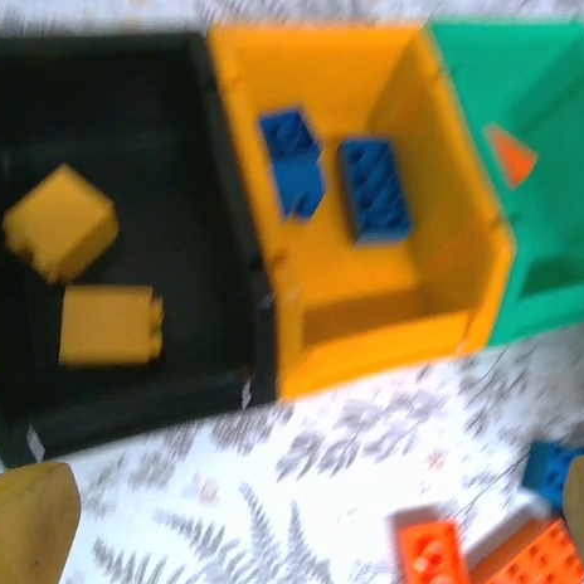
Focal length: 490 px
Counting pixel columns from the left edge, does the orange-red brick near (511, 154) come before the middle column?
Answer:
no
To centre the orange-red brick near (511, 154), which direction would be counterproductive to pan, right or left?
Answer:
left
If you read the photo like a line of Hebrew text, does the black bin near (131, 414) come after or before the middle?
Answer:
after
